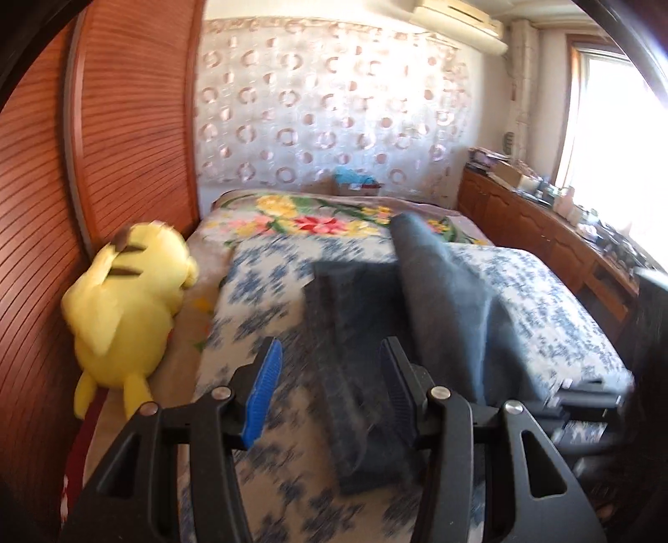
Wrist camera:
[request] what is the distance from camera to the spot at column 130, row 243 minus the distance to the spot at column 269, row 320
[reply] Depth difference is 6.3 inches.
[request] how far apart the wooden sideboard at column 543, row 226 and the yellow plush toy at column 125, row 305
[reply] About 76.8 inches, straight-line.
[request] How far is the yellow plush toy at column 125, row 305 from where the picture was taken?
[reply] Maybe 14.2 inches.
[request] Determine whether the spot at column 366, row 121 is positioned farther from the camera than the wooden sideboard at column 543, row 226. Answer yes or no.
[reply] yes
[request] Where along the depth axis is the spot at column 446, row 127, counting from the camera?
[reply] 68.1 inches, roughly.
[request] What distance is the spot at column 179, row 393 from the camera at?
[reply] 14.9 inches from the camera.
